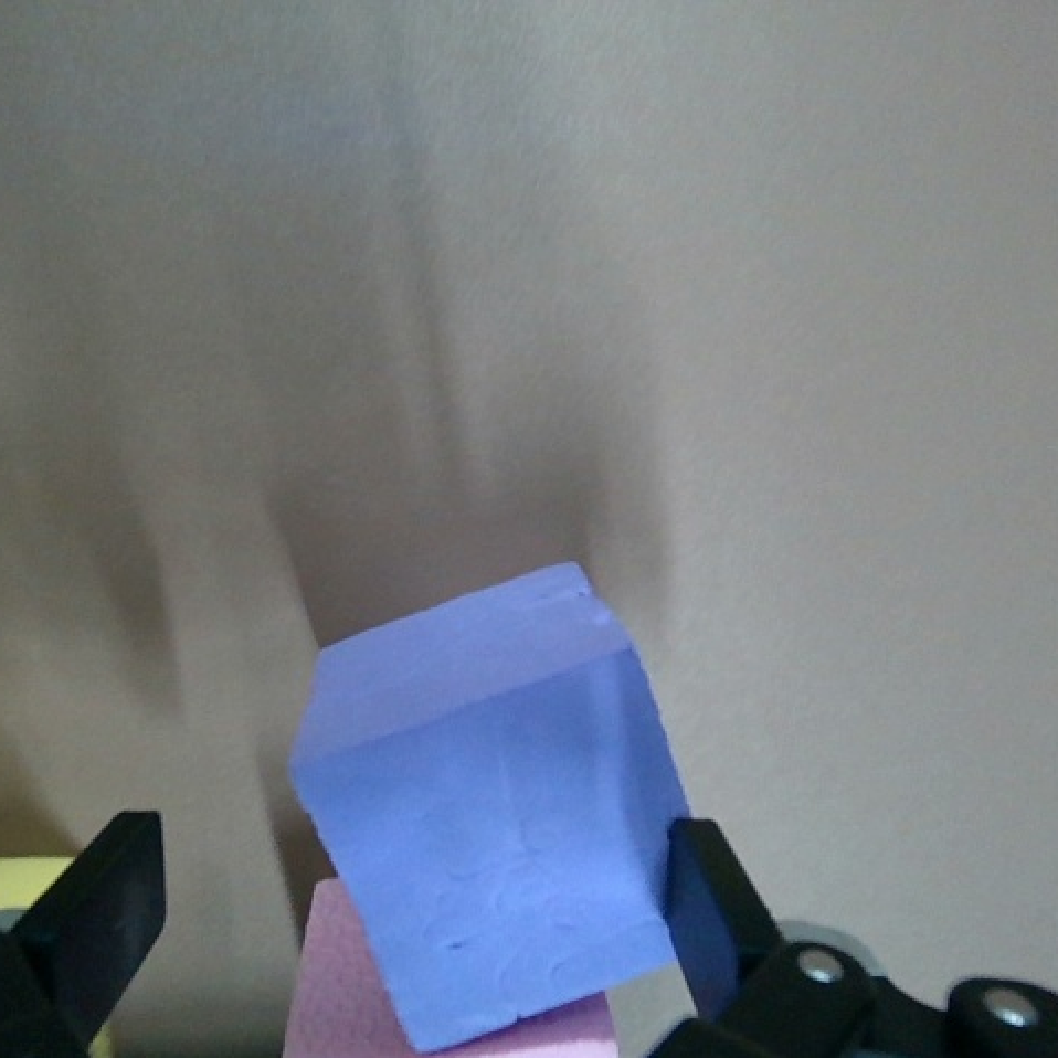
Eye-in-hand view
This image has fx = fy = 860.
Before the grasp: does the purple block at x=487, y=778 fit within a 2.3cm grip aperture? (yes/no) no
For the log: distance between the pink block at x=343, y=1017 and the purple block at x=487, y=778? 5.9cm
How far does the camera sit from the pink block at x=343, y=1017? 15.6cm
